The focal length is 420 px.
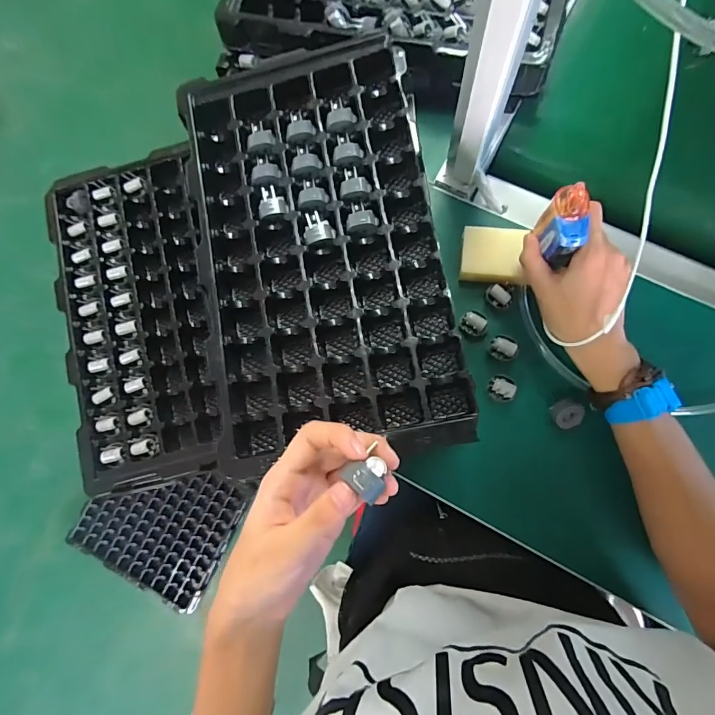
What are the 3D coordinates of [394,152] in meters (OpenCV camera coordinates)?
(0.031, -0.175, 0.357)

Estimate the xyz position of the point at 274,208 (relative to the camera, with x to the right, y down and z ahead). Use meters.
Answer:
(-0.074, -0.131, 0.371)

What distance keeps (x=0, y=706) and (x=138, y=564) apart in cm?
78.2

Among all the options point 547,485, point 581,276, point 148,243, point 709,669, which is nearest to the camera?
point 709,669

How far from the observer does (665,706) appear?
0.233 meters

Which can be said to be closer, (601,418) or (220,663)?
(220,663)

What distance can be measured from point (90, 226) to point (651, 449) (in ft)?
1.962

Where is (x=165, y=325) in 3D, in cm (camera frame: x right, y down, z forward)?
(-20.9, -3.5, 45.7)

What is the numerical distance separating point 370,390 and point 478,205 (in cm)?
27.9

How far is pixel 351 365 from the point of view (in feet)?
1.092

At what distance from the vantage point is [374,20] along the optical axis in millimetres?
439

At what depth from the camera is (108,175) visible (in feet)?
1.575

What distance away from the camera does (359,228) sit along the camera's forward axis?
0.355 meters

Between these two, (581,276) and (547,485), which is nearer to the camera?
(581,276)

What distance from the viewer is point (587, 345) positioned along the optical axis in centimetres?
35.6

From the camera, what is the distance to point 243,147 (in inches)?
14.69

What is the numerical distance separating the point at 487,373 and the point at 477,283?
3.74 inches

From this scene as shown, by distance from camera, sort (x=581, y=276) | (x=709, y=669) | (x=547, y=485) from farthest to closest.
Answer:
(x=547, y=485) → (x=581, y=276) → (x=709, y=669)

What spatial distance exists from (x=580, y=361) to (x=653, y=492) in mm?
121

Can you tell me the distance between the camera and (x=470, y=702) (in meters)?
0.225

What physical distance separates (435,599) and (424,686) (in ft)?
0.486

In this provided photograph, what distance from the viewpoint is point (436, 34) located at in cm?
42.5
